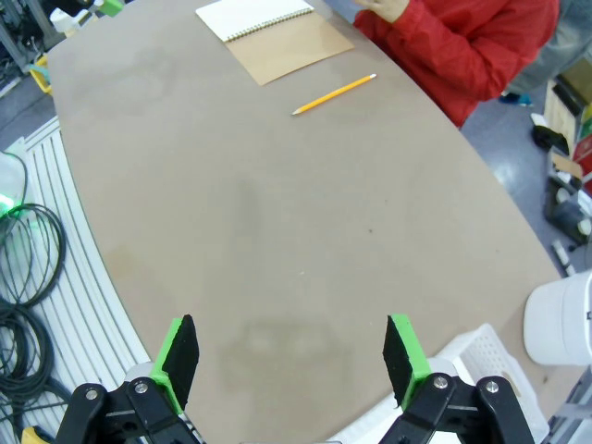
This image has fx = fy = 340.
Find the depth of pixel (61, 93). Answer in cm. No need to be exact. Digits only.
52
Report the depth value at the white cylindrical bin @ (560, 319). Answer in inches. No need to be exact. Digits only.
14
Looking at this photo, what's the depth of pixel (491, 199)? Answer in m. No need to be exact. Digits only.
0.49
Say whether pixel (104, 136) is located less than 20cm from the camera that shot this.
no
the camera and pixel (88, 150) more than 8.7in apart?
yes
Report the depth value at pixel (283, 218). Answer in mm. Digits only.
461
